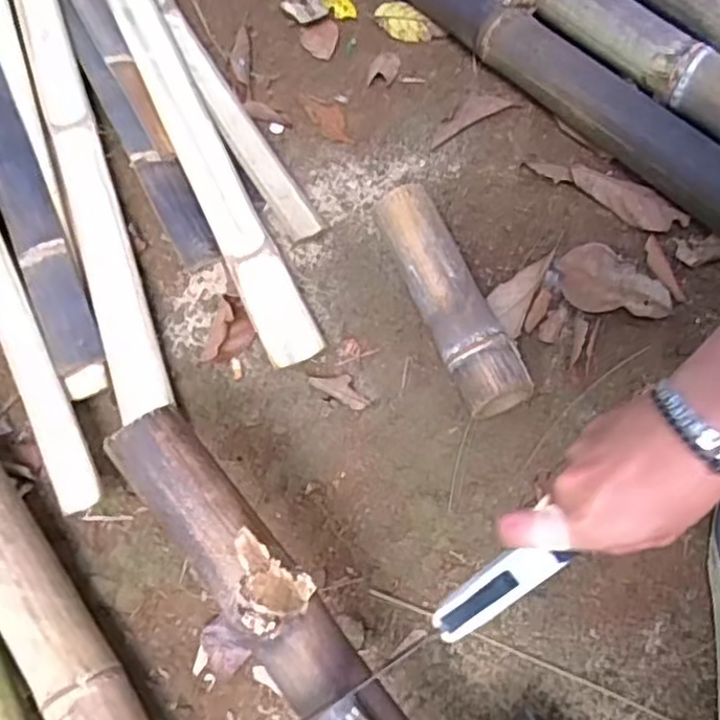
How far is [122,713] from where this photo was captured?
0.610m

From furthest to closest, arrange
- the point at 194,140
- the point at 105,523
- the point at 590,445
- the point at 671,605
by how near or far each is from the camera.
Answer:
the point at 194,140 → the point at 105,523 → the point at 671,605 → the point at 590,445

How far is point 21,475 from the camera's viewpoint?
0.742 metres

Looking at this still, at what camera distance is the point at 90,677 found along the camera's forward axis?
617 mm

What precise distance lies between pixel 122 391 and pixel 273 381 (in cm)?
14.4

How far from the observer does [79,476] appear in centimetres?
68.4

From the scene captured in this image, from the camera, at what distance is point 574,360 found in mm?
670

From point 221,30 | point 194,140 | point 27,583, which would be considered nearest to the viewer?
point 27,583

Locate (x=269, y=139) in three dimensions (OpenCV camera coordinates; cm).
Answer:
(-10.4, -26.4, 84.3)

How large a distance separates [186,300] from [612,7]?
0.555 m

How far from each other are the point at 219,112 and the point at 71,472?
44.1 centimetres

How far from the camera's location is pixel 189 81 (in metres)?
0.864

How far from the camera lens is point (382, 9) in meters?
0.853

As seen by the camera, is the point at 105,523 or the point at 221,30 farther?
the point at 221,30

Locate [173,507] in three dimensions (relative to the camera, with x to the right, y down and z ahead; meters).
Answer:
(-0.125, 0.100, 0.491)

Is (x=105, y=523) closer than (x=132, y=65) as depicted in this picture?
Yes

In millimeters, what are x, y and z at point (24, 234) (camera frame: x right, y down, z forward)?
(-352, -134, 782)

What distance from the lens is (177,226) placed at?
797 millimetres

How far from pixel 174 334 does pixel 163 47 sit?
0.382m

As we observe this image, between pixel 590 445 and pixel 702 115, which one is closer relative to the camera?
pixel 590 445

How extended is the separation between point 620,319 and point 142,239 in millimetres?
530

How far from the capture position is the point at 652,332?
662 mm

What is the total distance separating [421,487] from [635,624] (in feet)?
0.746
